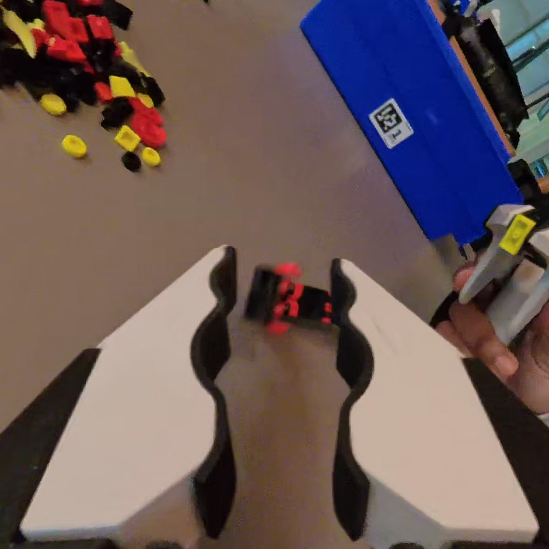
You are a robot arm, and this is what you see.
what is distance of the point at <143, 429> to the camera 0.077 m
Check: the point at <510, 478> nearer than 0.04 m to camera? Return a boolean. false
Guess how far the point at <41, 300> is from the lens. 0.143 m
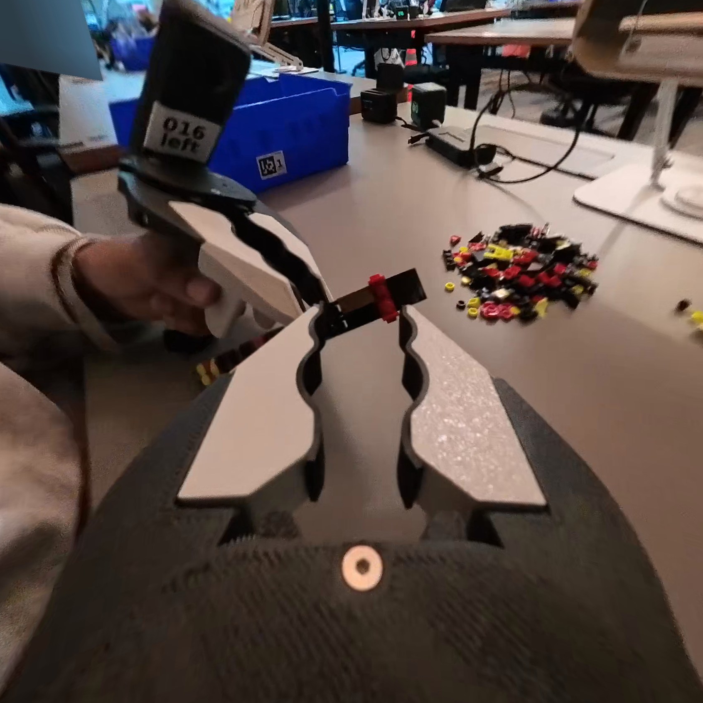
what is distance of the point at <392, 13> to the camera 2.324 m
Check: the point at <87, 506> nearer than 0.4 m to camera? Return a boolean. true
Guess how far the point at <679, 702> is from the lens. 0.041 m
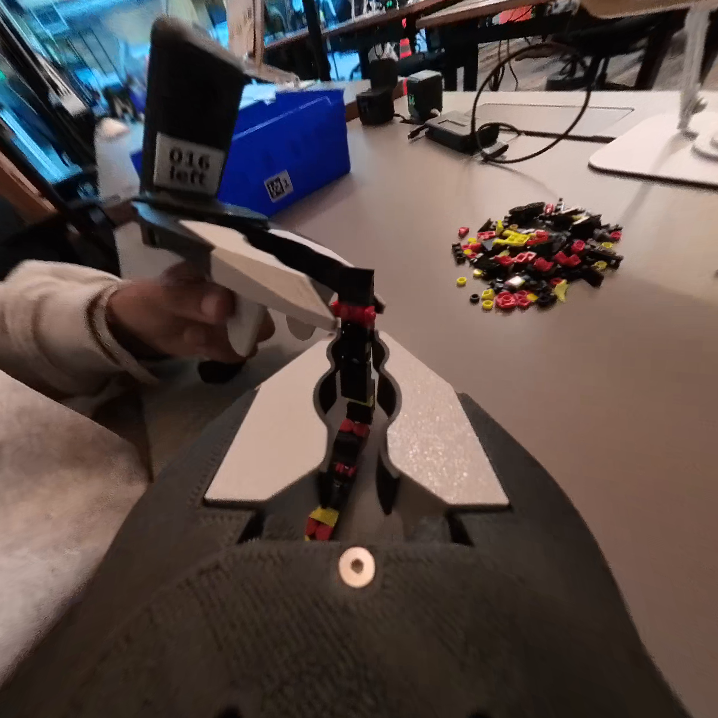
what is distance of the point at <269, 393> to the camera 0.093 m
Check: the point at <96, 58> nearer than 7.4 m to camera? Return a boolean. true
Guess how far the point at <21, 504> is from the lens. 0.157 m
